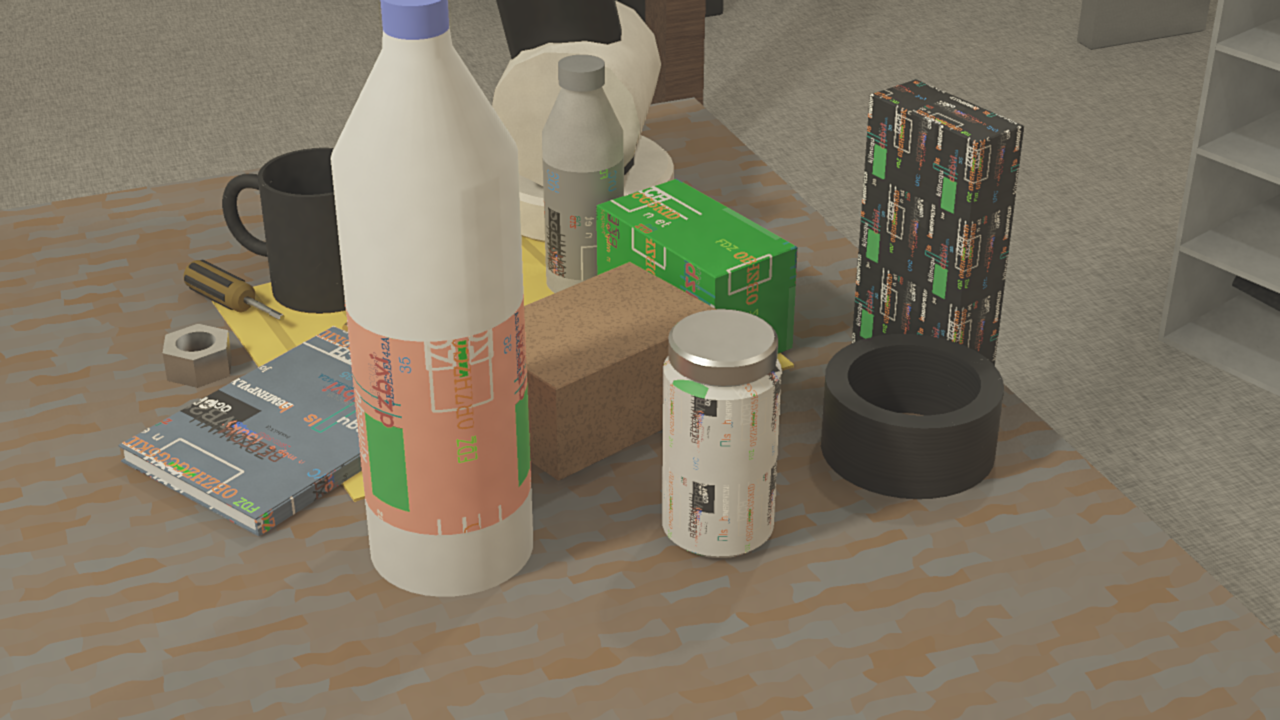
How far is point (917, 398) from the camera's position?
42.00 inches

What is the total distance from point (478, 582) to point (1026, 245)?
5.766ft

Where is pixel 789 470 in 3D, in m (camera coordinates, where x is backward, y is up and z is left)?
(-1.022, -0.064, -0.086)

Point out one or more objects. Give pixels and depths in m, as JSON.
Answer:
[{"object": "bottle", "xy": [435, 314], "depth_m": 0.837}, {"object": "nut", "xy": [197, 355], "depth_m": 1.091}]

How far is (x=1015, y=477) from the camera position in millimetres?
1016

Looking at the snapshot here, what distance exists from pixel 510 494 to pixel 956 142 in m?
0.325

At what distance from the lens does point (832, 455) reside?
1019 mm

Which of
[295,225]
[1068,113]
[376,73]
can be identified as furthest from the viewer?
[1068,113]

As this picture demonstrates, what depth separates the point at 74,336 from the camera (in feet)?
3.775

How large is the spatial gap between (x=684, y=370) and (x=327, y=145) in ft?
6.664

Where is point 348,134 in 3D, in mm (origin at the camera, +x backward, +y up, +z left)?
(-821, 104, 135)

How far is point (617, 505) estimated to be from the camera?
99.3 cm

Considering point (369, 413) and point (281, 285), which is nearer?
point (369, 413)

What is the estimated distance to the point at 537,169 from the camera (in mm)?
1234

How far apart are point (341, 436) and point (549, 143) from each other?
9.56 inches

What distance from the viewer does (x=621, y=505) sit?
99.3 cm

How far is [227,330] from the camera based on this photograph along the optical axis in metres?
1.117

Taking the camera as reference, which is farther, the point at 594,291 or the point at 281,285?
the point at 281,285
